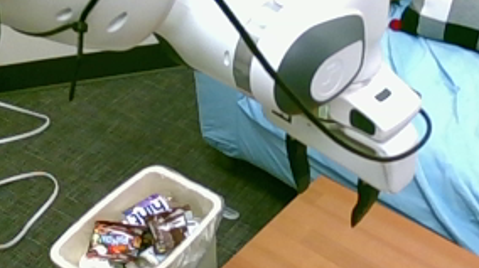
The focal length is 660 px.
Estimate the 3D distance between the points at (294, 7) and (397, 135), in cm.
18.5
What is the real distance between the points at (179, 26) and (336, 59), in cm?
14.2
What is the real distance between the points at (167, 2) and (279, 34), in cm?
18.1
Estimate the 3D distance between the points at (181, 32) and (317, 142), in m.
0.226
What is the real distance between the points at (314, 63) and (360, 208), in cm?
26.8
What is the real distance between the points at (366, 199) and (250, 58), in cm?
27.4
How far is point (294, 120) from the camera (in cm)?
75.9
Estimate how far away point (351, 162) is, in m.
0.724
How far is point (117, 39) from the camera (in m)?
0.381
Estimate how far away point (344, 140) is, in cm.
71.3
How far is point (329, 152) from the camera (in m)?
0.743
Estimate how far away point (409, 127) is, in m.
0.674
